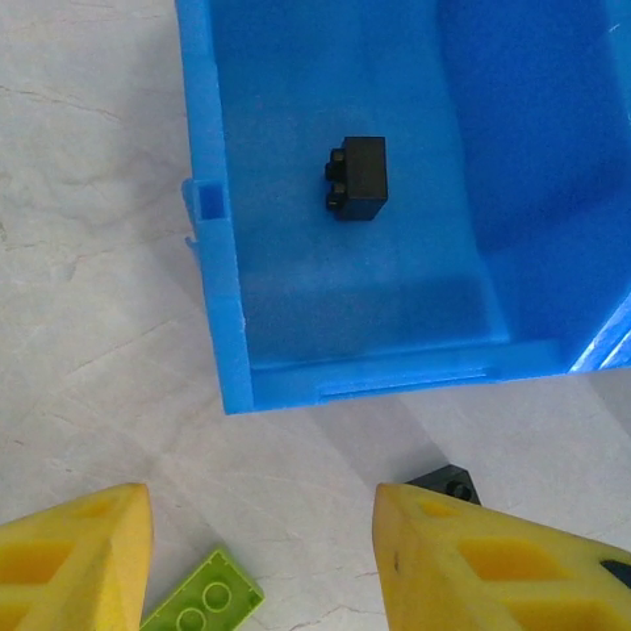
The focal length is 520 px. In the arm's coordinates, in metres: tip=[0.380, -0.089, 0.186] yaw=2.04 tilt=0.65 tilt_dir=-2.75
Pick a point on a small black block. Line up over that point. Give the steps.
Small black block: at (358, 170)
Spot straight below the gripper: (241, 452)
Error right in the image ~ 0.053 m
Error up in the image ~ 0.130 m
Image right, in the arm's axes = (cos(yaw), sin(yaw)) = (cos(2.04), sin(2.04)) = (-0.452, 0.892)
Image up, in the arm's axes = (-sin(yaw), cos(yaw)) = (-0.892, -0.452)
Move = error right * image right + error up * image up = 0.053 * (-0.452, 0.892) + 0.130 * (-0.892, -0.452) = (-0.140, -0.011) m
Goal = tip + move = (0.380, -0.089) + (-0.140, -0.011) = (0.240, -0.100) m
Length of the move = sqrt((-0.140)**2 + (-0.011)**2) = 0.140 m
Lined up before the move (within 0.02 m)? 0.140 >= 0.02, so no
